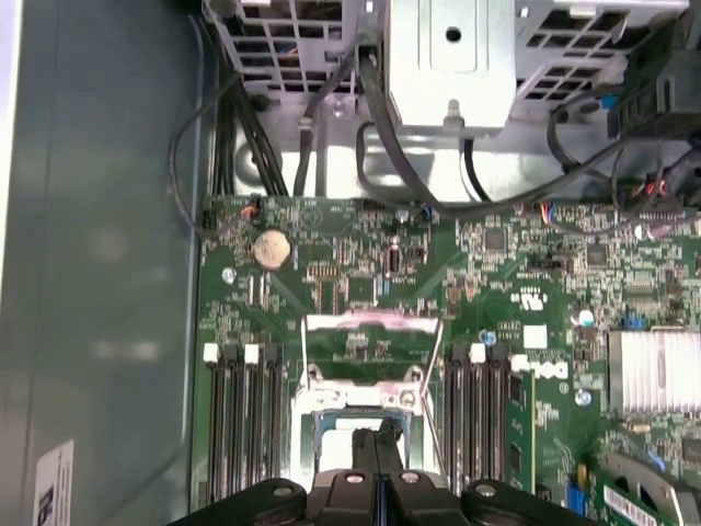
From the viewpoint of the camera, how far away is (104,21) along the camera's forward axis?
0.478 ft

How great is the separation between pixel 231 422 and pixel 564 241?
209 millimetres

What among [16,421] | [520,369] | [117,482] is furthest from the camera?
[520,369]

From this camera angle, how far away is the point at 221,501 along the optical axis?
9.3 centimetres

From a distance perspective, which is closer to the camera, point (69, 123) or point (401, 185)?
point (69, 123)

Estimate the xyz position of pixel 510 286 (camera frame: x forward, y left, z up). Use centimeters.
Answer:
(24.2, -9.1, -1.0)

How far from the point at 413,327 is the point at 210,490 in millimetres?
139

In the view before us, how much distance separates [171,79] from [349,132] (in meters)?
0.102

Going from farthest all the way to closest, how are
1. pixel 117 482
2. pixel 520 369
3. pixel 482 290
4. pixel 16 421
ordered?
pixel 482 290 → pixel 520 369 → pixel 117 482 → pixel 16 421

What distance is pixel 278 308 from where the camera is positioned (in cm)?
23.8

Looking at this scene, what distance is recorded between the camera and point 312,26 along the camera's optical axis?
0.629 feet

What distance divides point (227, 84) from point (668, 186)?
250 mm

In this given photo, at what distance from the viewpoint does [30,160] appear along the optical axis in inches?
4.40

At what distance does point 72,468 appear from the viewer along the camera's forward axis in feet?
0.429

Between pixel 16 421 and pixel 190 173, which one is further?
pixel 190 173

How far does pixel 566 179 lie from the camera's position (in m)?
0.230

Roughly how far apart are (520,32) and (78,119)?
18.0 centimetres

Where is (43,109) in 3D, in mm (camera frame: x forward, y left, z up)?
(117, 83, 43)

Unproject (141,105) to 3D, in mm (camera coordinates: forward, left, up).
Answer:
(173, 83, 66)

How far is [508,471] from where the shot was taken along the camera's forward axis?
0.742 feet

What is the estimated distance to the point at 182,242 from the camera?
221 mm

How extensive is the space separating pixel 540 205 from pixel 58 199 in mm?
213

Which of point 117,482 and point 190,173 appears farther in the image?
point 190,173
